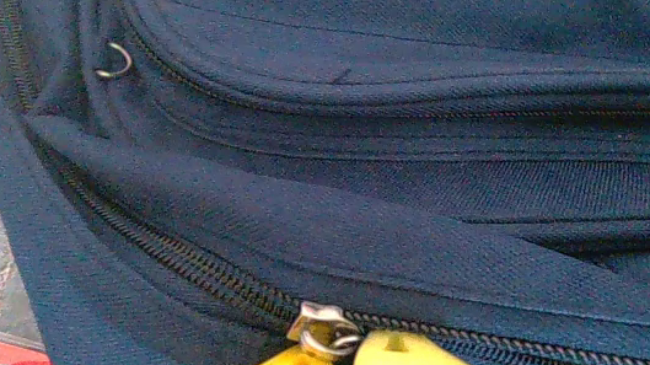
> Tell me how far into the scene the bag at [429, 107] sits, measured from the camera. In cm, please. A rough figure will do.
About 11 cm.
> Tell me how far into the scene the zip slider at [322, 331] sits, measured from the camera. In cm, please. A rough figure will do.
About 8 cm.
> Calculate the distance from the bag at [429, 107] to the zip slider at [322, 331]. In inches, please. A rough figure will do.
About 2 in.
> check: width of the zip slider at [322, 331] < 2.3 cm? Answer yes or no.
Yes.
